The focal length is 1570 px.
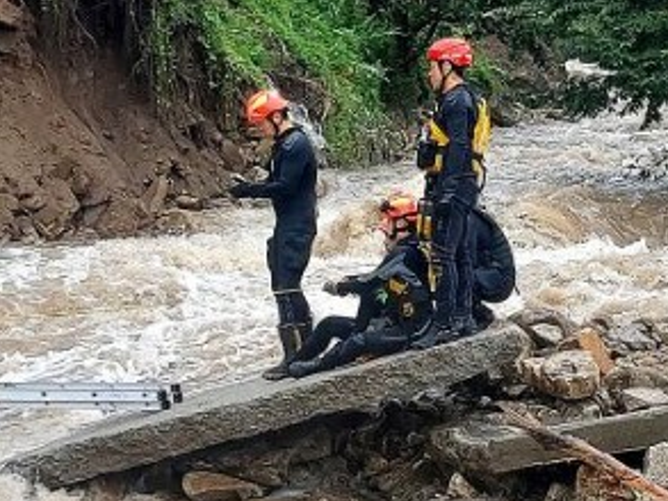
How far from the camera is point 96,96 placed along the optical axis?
1595 centimetres

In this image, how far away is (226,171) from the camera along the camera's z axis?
663 inches

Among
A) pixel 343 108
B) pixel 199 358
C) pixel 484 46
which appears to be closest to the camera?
pixel 199 358

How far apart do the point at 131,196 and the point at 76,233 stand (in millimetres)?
909

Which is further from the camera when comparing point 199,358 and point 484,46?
point 484,46

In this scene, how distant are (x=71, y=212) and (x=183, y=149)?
84.3 inches

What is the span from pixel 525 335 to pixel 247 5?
479 inches

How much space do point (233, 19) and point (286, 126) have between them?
402 inches

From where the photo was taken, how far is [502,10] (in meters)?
20.4

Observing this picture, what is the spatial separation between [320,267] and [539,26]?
243 inches

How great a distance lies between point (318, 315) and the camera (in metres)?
11.6

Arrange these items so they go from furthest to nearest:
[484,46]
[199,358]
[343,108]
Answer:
[484,46]
[343,108]
[199,358]

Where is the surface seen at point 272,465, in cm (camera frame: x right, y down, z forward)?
(-32, 109, 810)

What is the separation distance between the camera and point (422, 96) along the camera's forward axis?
2314 cm

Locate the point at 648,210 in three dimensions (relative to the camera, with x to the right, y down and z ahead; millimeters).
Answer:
(3132, -411, 15997)

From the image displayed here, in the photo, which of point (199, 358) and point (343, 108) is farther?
point (343, 108)

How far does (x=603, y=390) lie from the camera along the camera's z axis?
8035mm

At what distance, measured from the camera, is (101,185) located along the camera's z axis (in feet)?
49.6

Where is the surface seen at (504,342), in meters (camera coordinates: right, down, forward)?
(0.84, 0.45, 7.92)

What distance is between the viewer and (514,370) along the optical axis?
824cm

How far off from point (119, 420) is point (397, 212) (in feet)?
5.92

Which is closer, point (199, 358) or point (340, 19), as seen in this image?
point (199, 358)

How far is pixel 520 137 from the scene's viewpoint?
22.4 metres
